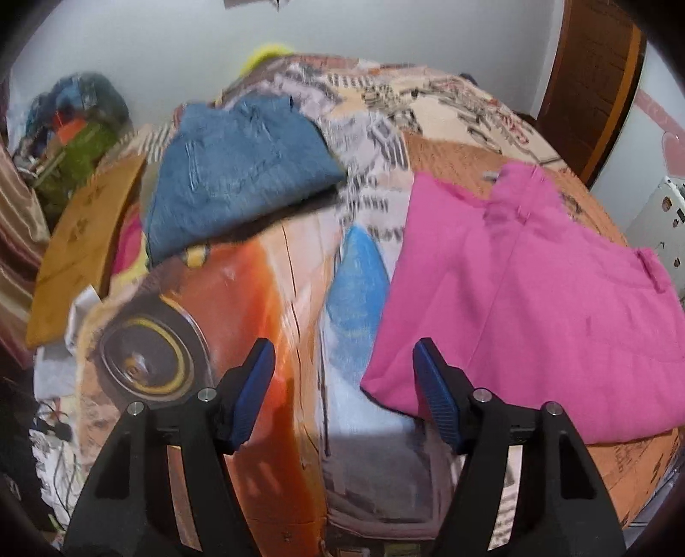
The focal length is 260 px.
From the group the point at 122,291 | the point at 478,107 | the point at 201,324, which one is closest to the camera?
the point at 201,324

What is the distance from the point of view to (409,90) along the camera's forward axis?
440 mm

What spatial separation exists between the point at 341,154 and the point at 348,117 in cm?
14.1

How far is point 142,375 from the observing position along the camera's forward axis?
148 millimetres

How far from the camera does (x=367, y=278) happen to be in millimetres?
170

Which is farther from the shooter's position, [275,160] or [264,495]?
[275,160]

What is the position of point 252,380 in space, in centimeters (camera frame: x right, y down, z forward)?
(-3.2, 3.7, 8.5)

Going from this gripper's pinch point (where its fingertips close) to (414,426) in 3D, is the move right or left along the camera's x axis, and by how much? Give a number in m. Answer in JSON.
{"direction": "right", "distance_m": 0.035}

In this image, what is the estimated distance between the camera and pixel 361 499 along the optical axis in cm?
9.4

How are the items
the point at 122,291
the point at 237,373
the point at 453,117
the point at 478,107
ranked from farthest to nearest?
the point at 478,107, the point at 453,117, the point at 122,291, the point at 237,373

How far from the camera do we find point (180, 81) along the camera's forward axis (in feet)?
2.972

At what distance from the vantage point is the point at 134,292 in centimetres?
20.3

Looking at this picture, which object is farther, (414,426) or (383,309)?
(383,309)

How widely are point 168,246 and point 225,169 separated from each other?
10.2cm

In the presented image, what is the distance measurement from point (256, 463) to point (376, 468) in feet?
0.261

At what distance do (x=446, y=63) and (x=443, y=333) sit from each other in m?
1.849

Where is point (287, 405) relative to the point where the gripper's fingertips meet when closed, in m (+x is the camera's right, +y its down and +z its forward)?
(-0.035, 0.046, 0.017)

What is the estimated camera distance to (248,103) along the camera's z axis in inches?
13.10

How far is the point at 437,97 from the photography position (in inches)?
14.12

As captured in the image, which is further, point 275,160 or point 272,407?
point 275,160

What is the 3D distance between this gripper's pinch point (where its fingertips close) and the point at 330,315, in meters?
0.031

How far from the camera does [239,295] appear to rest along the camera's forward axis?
0.200 metres

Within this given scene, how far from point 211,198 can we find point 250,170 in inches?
1.94

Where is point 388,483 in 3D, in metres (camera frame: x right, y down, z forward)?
(0.022, 0.100, 0.096)

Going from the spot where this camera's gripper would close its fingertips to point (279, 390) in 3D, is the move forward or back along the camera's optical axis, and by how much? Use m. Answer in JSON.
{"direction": "forward", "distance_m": 0.027}

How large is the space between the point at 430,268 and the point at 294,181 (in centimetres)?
15.8

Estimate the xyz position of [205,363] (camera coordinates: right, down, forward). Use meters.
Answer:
(-0.099, 0.063, 0.164)
